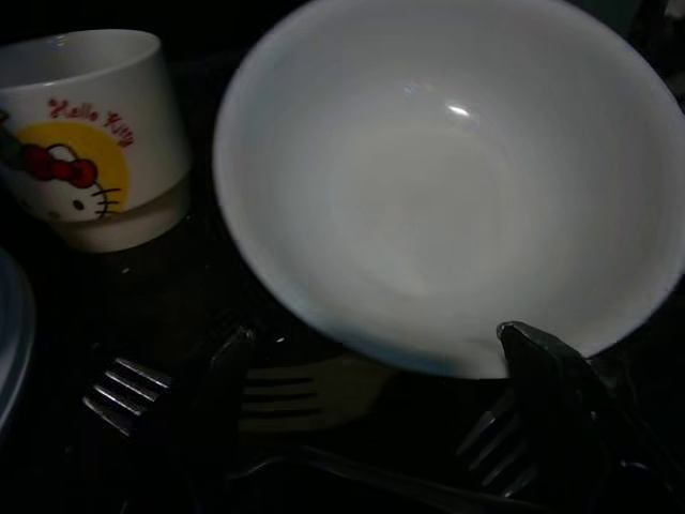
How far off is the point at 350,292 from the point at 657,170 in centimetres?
10.6

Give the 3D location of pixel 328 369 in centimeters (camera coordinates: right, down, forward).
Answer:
(-0.7, 3.9, 15.0)

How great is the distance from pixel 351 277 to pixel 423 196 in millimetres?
46

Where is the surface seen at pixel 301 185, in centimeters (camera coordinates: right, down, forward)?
(-1.7, -2.7, 16.4)

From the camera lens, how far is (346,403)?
0.464 feet

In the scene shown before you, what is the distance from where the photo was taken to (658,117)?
0.142m

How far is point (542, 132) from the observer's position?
169 millimetres

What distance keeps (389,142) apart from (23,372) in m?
0.154

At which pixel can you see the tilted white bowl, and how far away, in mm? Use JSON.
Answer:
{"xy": [450, 182], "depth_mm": 174}

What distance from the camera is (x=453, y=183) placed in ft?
0.570

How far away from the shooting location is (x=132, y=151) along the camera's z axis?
0.585 feet

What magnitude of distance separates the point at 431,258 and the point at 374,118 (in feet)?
0.209

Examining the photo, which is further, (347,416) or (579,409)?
(347,416)

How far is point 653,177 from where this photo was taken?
138mm

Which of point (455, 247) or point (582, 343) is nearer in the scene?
point (582, 343)

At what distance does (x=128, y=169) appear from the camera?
0.181m

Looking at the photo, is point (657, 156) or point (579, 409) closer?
point (579, 409)

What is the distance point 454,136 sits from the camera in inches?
7.14
